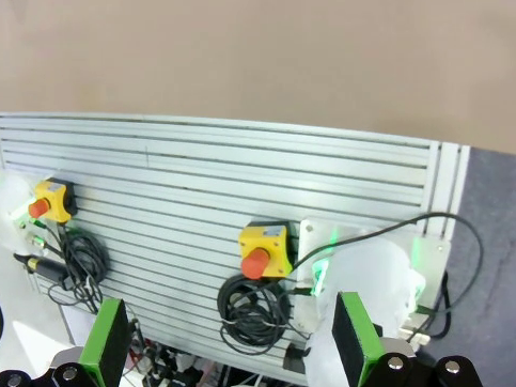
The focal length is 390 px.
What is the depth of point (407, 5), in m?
0.318
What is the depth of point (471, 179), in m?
1.130
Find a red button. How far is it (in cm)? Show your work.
Location: (254, 263)
Edges: (247, 277), (262, 249)
Size in the image = sqrt((262 - 247)^2 + (277 - 249)^2) = 32 px
Actual size: about 5.0 cm
Distance from the camera = focal length * actual size / size in the image = 390 * 5.0 / 32 = 60.9 cm
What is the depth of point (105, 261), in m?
0.876
